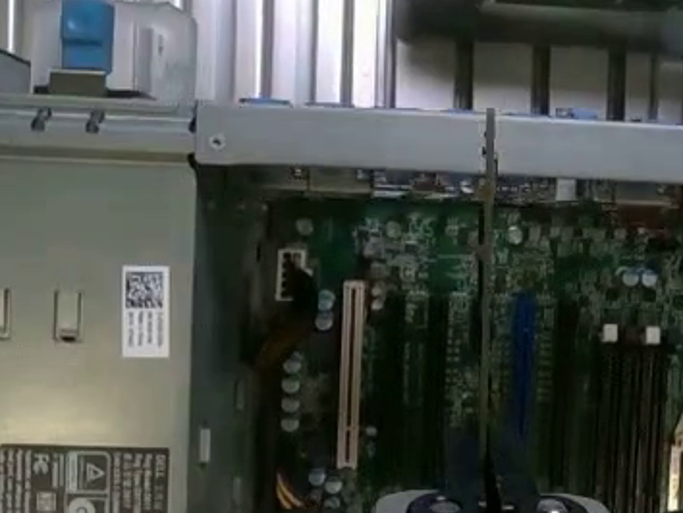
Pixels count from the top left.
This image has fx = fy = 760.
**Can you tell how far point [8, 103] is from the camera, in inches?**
8.5 inches

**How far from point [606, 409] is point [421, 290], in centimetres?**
10.9 centimetres

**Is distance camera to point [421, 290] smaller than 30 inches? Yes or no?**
Yes

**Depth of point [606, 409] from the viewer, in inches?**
14.3 inches

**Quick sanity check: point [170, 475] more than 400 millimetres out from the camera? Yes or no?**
No

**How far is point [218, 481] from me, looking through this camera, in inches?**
10.7 inches

